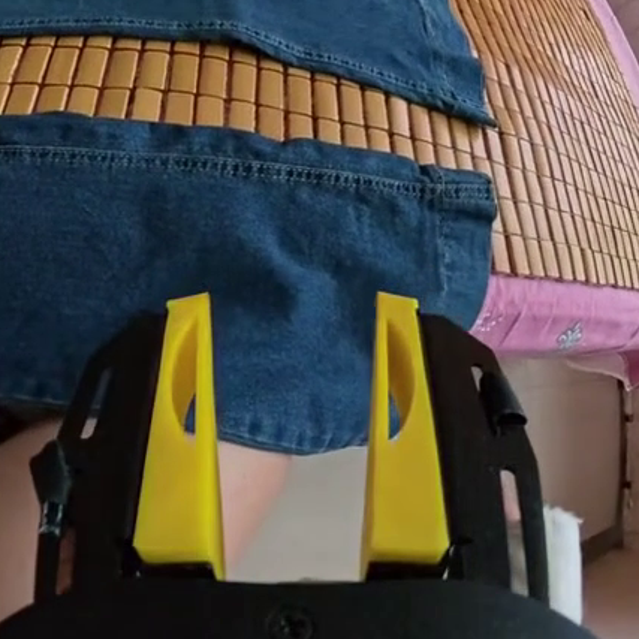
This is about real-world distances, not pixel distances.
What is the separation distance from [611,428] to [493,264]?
129.4 cm

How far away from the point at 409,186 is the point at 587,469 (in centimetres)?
132.6

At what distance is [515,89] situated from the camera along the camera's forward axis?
462mm

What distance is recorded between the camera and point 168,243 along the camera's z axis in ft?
0.903

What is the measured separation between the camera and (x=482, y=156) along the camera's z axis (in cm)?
41.1

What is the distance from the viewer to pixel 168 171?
27.6cm

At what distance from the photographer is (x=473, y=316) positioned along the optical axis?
36.2 cm

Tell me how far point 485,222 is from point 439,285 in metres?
0.084

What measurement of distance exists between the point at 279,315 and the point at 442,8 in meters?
0.456

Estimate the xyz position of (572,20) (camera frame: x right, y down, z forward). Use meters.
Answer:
(0.510, -0.576, 0.611)

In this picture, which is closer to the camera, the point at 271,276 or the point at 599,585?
the point at 271,276

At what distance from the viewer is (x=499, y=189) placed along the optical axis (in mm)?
410

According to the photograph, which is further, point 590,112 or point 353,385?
point 590,112

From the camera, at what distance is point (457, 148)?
39.8 centimetres

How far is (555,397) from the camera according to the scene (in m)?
1.165

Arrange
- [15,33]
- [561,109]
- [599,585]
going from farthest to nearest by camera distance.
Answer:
1. [599,585]
2. [561,109]
3. [15,33]

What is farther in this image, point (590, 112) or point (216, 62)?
point (590, 112)

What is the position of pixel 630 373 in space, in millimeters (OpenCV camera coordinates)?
(726, 132, 825)

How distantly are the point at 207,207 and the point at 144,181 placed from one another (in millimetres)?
49

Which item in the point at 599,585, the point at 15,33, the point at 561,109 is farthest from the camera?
the point at 599,585

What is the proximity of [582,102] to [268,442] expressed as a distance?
67.2cm

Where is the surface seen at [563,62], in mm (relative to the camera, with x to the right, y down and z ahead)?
(411, -416, 548)

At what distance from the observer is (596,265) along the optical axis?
0.452 m
